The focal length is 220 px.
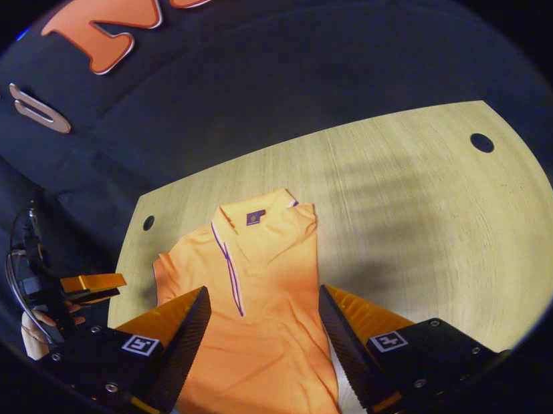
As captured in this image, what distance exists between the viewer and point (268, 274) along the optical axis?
31.3 cm

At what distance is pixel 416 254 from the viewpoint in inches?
9.50

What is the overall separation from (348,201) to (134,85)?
18.10 inches

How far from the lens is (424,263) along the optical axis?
0.749 ft

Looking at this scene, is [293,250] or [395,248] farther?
[293,250]

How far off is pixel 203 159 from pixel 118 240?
2.150 feet

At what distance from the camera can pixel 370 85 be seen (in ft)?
1.019

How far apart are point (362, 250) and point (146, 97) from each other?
1.596 ft

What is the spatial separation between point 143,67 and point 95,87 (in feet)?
0.447

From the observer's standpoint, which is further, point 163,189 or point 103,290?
point 163,189

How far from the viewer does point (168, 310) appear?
4.04 inches

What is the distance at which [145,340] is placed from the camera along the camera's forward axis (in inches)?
2.41

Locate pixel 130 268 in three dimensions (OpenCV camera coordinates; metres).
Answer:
(-0.409, 0.205, 0.484)

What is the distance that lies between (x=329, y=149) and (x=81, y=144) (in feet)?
2.092

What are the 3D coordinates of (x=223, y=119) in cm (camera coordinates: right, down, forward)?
(-10.6, -20.4, 39.8)

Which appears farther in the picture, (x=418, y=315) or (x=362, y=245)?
(x=362, y=245)

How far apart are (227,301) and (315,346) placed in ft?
0.526

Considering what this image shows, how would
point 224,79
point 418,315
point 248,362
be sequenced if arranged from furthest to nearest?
point 224,79, point 248,362, point 418,315

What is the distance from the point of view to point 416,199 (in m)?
0.282

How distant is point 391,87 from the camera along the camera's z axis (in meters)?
0.307

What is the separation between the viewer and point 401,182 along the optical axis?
0.309 m

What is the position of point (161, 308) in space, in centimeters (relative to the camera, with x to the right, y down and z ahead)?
(-6.9, 7.1, 10.4)

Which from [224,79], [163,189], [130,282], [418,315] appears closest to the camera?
[418,315]
